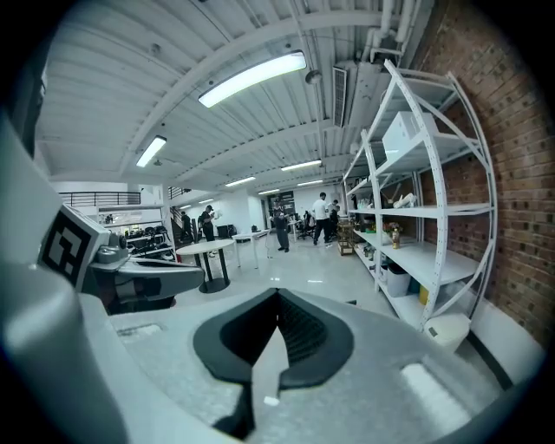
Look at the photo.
Work out how far pixel (284,251) is from the camera's viewpoint. [centimetres] 386 cm.
Estimate how far from the lens pixel (263,177) is. [centimetres] 502 cm.
Find the distance between pixel (252,266) and the camera. [centimetres] 289 cm.
Which is farther away in this picture, pixel (226,260) or pixel (386,213)? Pixel (226,260).
What is the depth value of pixel (303,244) (centimetres)? 456 cm.
Depth of pixel (173,250) from the viewer (centimetres)? 325 cm.
Estimate how far pixel (226,260) lies from pixel (252,266) in the physical scene. [centimetres] 109 cm.
